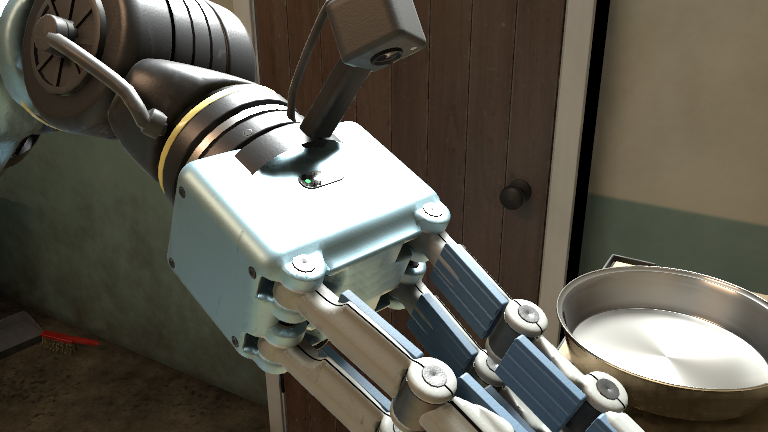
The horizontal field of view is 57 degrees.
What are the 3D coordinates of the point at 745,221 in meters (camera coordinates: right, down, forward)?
(0.732, 0.011, 1.424)

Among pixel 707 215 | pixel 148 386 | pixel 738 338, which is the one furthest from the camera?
pixel 148 386

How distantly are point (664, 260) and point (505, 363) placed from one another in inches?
56.17

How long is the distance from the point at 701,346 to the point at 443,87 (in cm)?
113.9

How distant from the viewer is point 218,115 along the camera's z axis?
262mm

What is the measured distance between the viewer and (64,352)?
9.062ft

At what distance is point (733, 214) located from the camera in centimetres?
143.1

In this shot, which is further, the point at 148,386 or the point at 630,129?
the point at 148,386

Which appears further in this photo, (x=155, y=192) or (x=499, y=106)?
(x=155, y=192)

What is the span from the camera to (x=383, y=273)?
0.257 m

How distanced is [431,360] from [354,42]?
105mm

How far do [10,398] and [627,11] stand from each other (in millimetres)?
2377

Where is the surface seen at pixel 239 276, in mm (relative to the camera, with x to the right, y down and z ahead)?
(-47, 20, 229)

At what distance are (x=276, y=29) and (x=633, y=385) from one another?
1.495 meters

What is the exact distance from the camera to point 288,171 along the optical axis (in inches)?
9.91

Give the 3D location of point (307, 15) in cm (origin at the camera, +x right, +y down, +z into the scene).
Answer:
(-18.2, -47.8, 167.6)

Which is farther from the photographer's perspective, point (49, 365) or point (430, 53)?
point (49, 365)

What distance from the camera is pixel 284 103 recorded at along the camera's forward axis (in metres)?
0.282

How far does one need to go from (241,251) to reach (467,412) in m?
0.086

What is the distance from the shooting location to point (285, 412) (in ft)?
7.360

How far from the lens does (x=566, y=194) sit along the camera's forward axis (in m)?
1.475

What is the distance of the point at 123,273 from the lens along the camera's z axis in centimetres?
262.5

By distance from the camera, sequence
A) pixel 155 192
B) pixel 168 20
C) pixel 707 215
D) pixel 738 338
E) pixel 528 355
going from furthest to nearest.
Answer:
pixel 155 192 → pixel 707 215 → pixel 738 338 → pixel 168 20 → pixel 528 355
